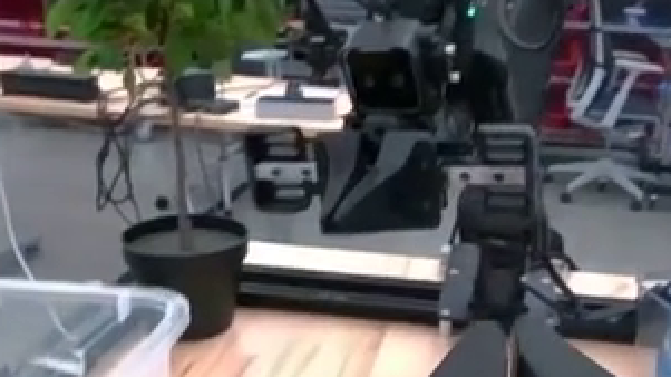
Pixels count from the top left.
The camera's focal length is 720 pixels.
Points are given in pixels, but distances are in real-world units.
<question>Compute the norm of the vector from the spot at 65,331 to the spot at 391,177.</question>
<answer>24.5 centimeters</answer>
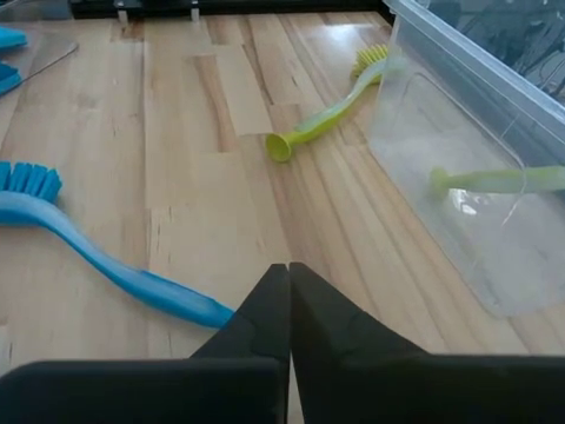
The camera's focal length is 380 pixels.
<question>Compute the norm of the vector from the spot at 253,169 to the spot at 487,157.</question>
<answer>19.4 centimeters</answer>
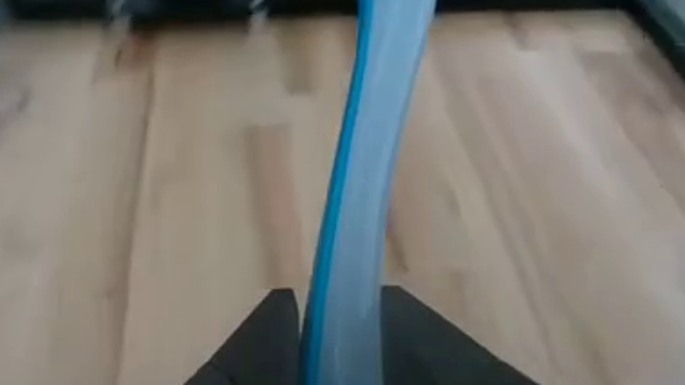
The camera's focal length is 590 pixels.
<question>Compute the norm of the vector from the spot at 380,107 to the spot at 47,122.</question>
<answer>33.7 centimeters</answer>
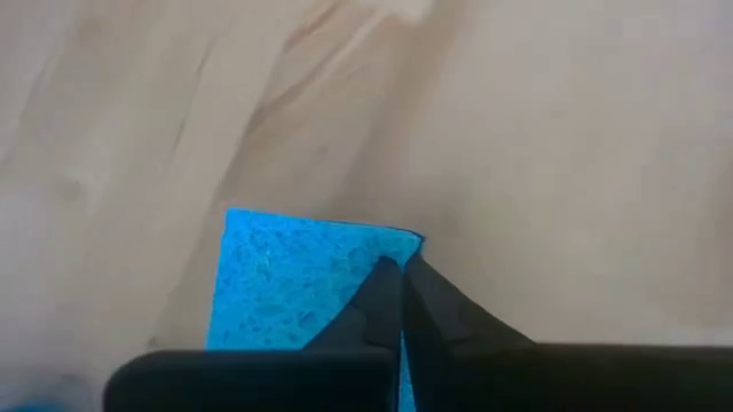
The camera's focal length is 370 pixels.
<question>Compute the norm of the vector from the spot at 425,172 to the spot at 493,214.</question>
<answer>2.9 centimeters</answer>
